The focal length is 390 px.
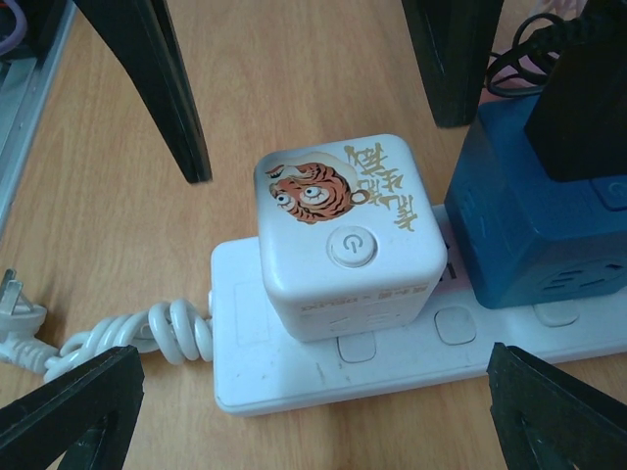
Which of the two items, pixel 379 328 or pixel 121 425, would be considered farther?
pixel 379 328

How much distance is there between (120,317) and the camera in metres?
0.178

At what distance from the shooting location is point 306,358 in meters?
0.157

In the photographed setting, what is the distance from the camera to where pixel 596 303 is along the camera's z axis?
0.158m

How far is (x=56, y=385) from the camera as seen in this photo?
2.80 inches

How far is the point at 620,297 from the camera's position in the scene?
15.8 centimetres

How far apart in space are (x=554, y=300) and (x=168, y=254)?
195 mm

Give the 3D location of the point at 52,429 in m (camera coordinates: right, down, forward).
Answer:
(-0.044, 0.033, 0.065)

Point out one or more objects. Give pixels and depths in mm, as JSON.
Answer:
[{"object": "black plug", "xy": [584, 108], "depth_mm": 102}, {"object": "blue cube adapter", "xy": [529, 225], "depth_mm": 114}]

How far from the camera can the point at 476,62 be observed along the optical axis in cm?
10.6

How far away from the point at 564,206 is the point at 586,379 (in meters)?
0.104

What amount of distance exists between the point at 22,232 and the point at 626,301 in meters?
0.325

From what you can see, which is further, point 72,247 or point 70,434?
point 72,247

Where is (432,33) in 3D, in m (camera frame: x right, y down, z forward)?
(0.040, -0.065, 0.125)

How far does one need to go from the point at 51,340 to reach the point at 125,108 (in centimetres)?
17.4

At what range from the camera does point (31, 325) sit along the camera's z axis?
19.6cm

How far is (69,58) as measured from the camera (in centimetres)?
32.8

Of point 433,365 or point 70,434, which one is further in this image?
point 433,365
